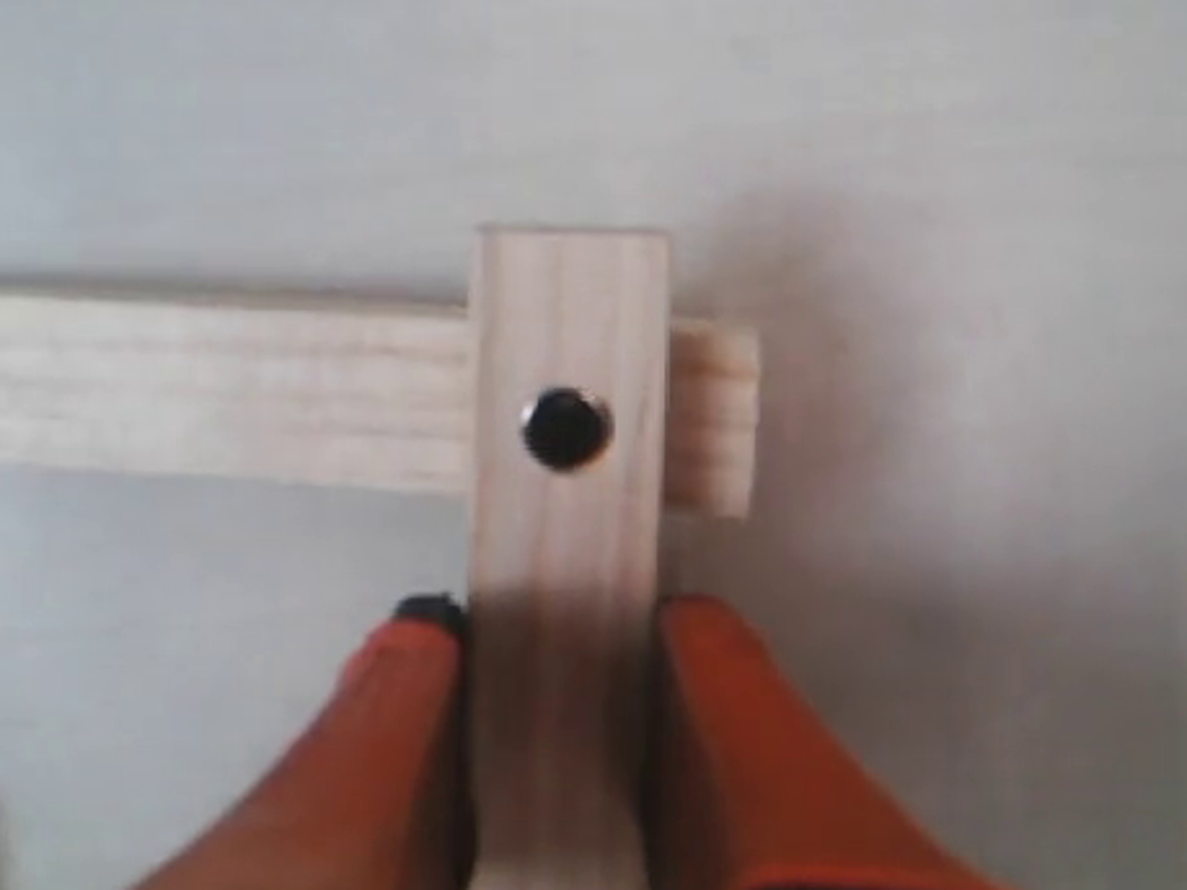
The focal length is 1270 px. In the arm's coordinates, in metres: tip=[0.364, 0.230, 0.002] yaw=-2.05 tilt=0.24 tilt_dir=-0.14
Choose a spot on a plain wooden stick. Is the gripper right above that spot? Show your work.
Plain wooden stick: pixel (89, 381)
Spot straight below the gripper: (575, 634)
Error right in the image ≈ -0.048 m
Error up in the image ≈ 0.027 m
Image right, in the arm's axes = (cos(yaw), sin(yaw)) = (cos(-2.05), sin(-2.05)) = (-0.461, -0.887)
Image up, in the arm's axes = (-sin(yaw), cos(yaw)) = (0.887, -0.461)
Move = error right · image right + error up · image up = -0.048 · (-0.461, -0.887) + 0.027 · (0.887, -0.461) = (0.046, 0.030) m
Goal = tip + move = (0.364, 0.230) + (0.046, 0.030) = (0.410, 0.260) m
Distance to move = √(0.046² + 0.030²) = 0.055 m
Lined up (within 0.02 m)? 0.055 ≥ 0.02, so no
